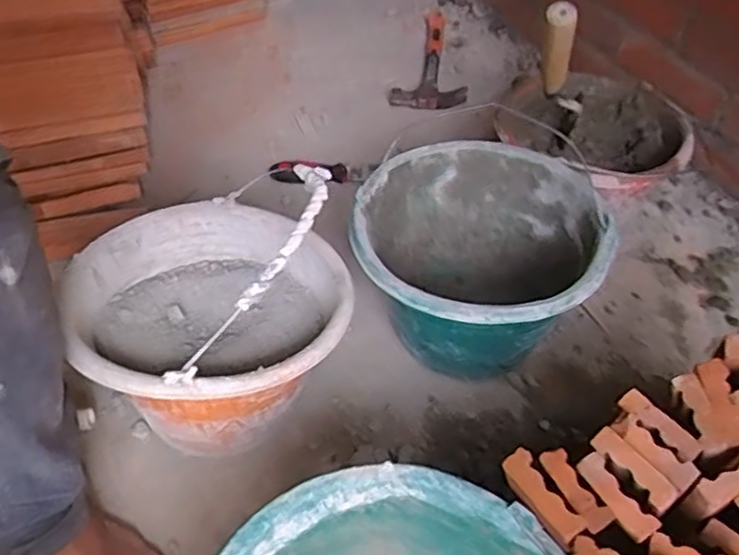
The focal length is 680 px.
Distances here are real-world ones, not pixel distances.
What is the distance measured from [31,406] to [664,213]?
87.0cm

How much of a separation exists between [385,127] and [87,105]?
1.468ft

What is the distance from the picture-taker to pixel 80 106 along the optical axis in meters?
1.004

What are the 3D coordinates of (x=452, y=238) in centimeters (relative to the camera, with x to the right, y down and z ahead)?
(10.5, -4.9, 85.9)

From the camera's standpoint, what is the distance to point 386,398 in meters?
0.761

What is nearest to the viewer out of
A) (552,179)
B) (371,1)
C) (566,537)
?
(566,537)

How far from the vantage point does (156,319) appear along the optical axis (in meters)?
0.669

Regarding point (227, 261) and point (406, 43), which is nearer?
point (227, 261)

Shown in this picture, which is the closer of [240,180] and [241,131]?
[240,180]

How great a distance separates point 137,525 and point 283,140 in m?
0.654

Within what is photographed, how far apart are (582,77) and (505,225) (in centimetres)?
30.8

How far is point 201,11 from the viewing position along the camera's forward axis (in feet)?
4.345

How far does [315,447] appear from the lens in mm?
708

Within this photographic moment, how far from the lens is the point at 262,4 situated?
4.500ft

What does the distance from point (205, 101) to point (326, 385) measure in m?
0.678

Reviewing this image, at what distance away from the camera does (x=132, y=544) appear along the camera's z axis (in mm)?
628

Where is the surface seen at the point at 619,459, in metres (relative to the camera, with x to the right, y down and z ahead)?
(0.173, 0.126, 0.467)

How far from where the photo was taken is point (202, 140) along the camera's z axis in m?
1.155

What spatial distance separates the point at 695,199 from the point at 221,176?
0.728 m

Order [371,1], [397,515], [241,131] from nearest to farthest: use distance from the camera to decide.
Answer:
[397,515] < [241,131] < [371,1]

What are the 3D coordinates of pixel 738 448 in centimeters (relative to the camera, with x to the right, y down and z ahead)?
(25.9, 12.0, 47.1)

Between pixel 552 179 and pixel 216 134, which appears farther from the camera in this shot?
pixel 216 134

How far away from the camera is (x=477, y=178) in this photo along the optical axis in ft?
2.747
